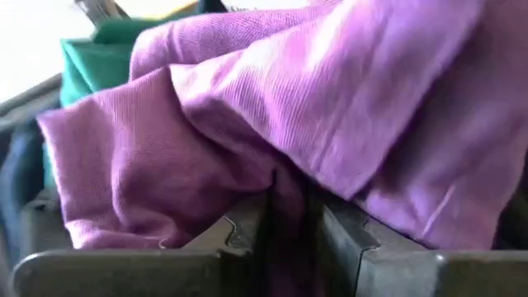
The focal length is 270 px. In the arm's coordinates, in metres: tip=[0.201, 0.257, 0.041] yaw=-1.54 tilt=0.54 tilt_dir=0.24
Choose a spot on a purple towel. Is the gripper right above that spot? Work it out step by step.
Purple towel: pixel (330, 108)
Spot straight below the gripper: (290, 197)
Gap right in the image: about 0.013 m
Gap up in the image: about 0.023 m
Image right, in the arm's axes = (cos(yaw), sin(yaw)) = (cos(-1.54), sin(-1.54)) = (0.031, -1.000)
Image up, in the arm's axes = (-sin(yaw), cos(yaw)) = (1.000, 0.031)
Move = gap right * image right + gap up * image up = 0.013 * (0.031, -1.000) + 0.023 * (1.000, 0.031) = (0.023, -0.012) m
New position = tip + move = (0.201, 0.257) + (0.023, -0.012) = (0.224, 0.245) m
Length of the move = sqrt(0.023^2 + (-0.012)^2) = 0.026 m
Lined up (within 0.02 m)? 0.026 >= 0.02, so no
